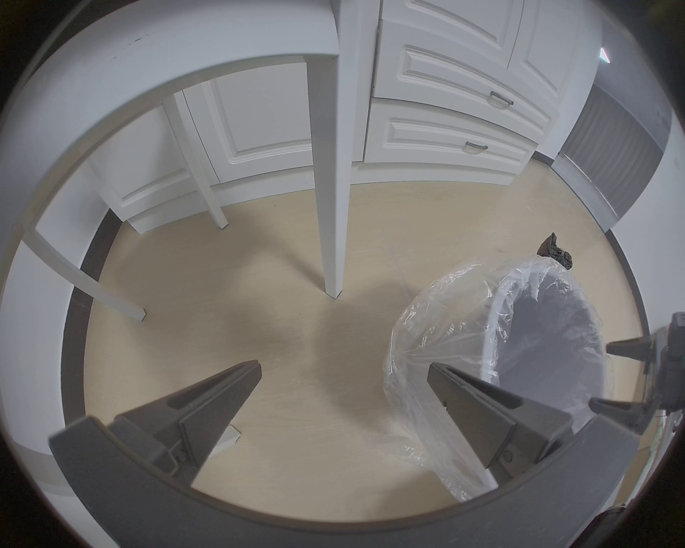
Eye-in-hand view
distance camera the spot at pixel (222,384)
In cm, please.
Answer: Estimated at 6.0 cm.
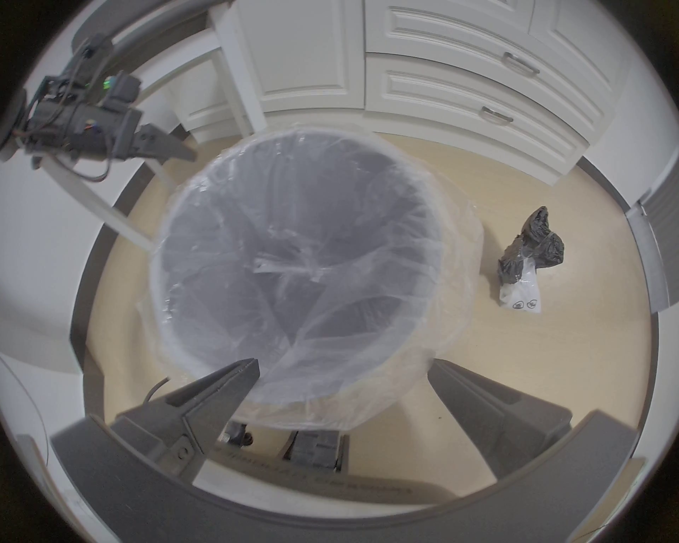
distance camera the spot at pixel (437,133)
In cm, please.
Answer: Estimated at 47.0 cm.
